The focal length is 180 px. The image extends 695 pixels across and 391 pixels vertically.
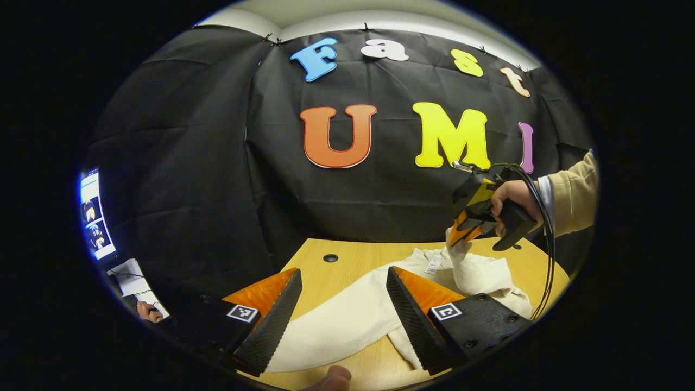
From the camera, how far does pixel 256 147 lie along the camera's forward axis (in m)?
0.658

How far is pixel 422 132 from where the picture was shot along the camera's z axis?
569mm

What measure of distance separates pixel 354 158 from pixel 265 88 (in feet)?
1.923

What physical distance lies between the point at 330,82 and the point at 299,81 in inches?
6.20

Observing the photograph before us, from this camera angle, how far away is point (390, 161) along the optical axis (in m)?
0.615

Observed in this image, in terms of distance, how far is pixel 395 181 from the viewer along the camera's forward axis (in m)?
0.626

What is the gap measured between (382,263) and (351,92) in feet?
2.473

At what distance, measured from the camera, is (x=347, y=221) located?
27.12 inches

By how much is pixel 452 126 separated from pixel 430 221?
443mm

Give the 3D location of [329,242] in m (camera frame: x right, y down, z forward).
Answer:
(-0.070, 0.199, 0.692)

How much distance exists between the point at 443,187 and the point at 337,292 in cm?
55.5

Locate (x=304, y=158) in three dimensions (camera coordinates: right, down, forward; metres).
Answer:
(-0.168, -0.191, 0.670)

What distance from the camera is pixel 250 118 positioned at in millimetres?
628

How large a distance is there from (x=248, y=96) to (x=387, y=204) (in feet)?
2.807

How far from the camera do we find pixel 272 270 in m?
0.809

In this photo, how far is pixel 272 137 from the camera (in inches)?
25.39

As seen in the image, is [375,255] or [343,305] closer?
[343,305]

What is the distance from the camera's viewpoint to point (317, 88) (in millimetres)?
605

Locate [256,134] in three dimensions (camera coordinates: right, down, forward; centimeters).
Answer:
(-39.9, -32.7, 64.2)

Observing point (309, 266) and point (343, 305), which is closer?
point (343, 305)

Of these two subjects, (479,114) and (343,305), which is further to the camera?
(479,114)
